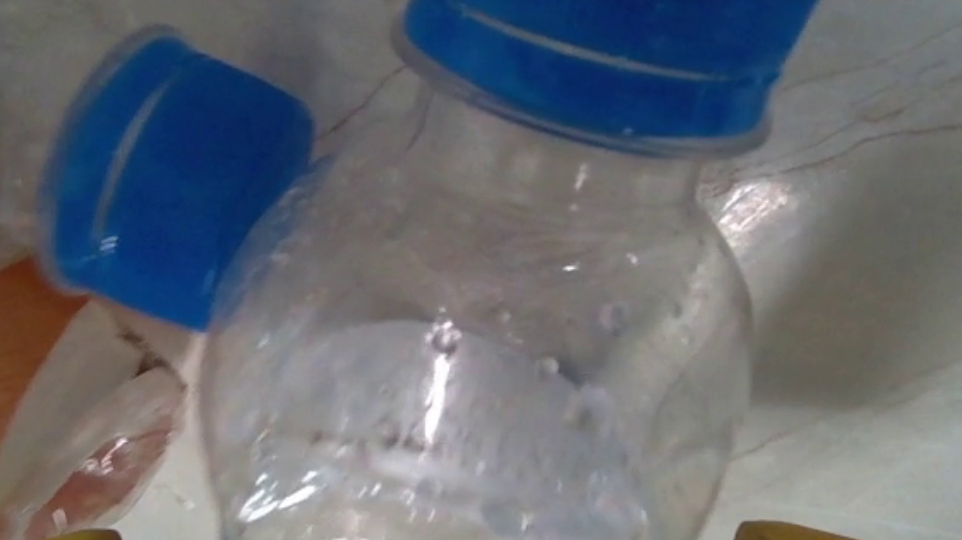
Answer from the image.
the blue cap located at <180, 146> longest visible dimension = 28 millimeters
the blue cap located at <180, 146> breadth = 20 millimeters
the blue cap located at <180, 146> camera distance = 66 millimeters
